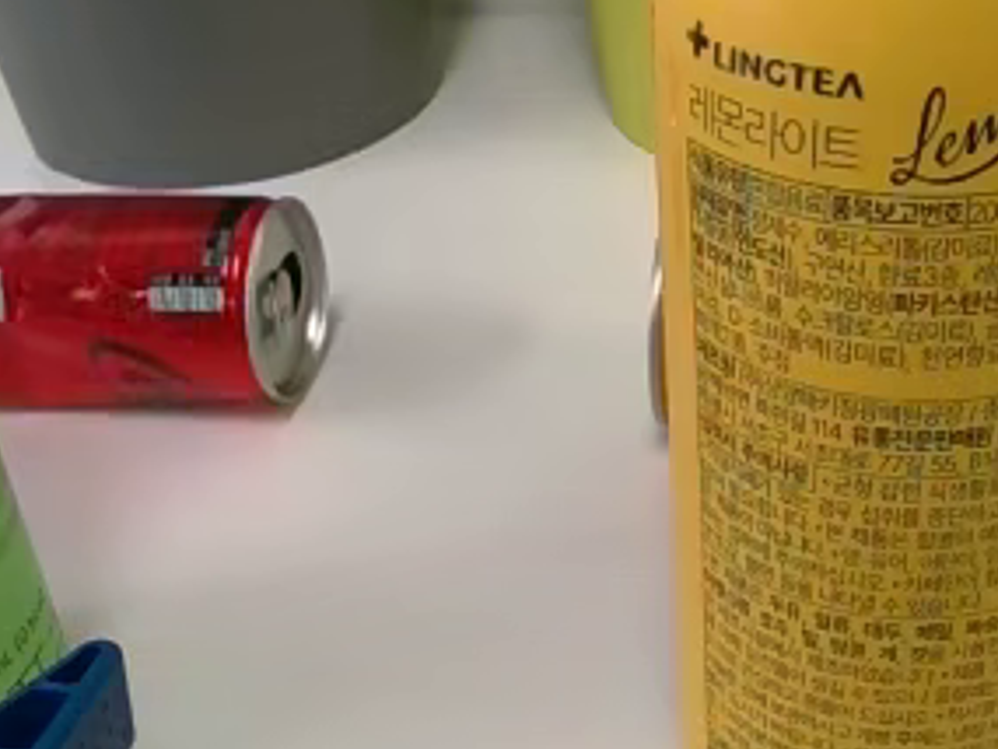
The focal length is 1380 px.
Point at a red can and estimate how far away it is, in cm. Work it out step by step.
Pixel: (29, 302)
Opposite edges: (123, 193), (127, 403)
Size in the image = sqrt((127 - 123)**2 + (403 - 193)**2) = 210 px
True size ~ 5.4 cm
Depth = focal length * true size / size in the image = 1380 * 5.4 / 210 = 35.5 cm
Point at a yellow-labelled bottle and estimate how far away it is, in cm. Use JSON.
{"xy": [922, 61], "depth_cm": 13.6}
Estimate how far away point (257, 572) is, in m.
0.306
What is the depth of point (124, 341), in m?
0.337
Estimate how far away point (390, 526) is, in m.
0.318
